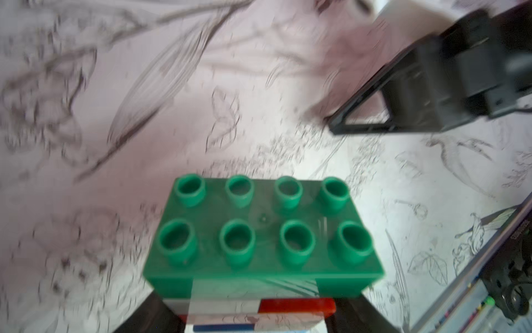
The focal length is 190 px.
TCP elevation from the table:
0.10 m
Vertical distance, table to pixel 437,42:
0.11 m
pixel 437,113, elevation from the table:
0.10 m
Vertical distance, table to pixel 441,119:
0.10 m
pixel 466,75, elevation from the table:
0.11 m
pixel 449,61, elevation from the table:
0.11 m
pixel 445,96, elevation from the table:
0.10 m
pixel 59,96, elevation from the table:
0.00 m
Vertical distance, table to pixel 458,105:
0.10 m
